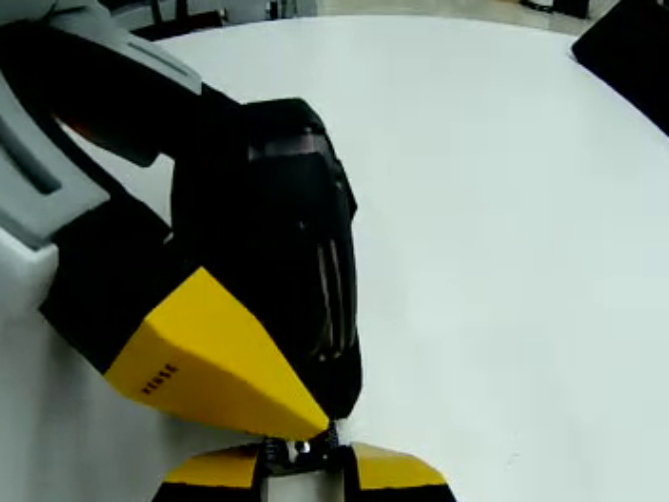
depth to the tape measure located at (303, 453) (inches) = 4.4
depth margin the point at (516, 12) over the point at (411, 183) (inches) = 121.3
estimated depth of the point at (287, 160) (inches) = 3.5
nearer of the point at (238, 367) and the point at (194, 40) = point at (238, 367)
estimated depth of the point at (337, 42) (inches) = 14.1
the point at (554, 360) depth estimate (inches) = 5.7
